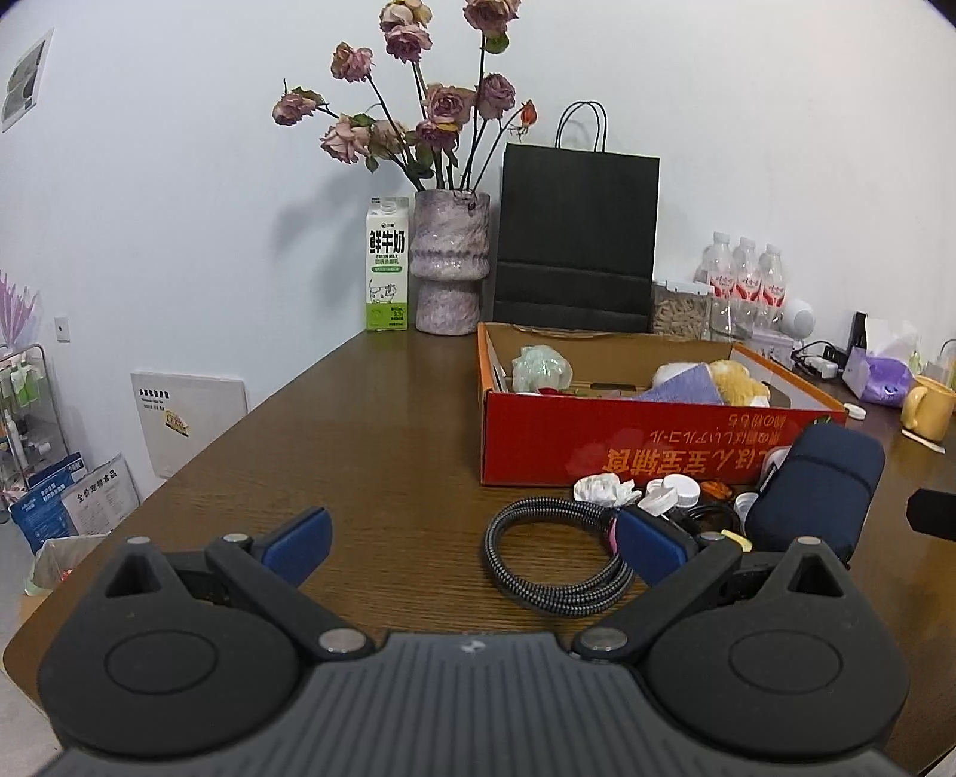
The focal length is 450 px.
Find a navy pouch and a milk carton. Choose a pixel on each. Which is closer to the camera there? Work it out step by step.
Navy pouch: pixel (819, 491), depth: about 19.5 cm
Milk carton: pixel (387, 266), depth: about 73.2 cm
Compare the depths: 19.5 < 73.2
Closer: navy pouch
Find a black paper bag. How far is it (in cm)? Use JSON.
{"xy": [577, 239], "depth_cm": 67.2}
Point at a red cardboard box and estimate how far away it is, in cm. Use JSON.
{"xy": [604, 437], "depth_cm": 30.1}
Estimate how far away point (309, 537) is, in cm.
12.3
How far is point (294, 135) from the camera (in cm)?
75.1
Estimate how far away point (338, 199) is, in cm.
79.3
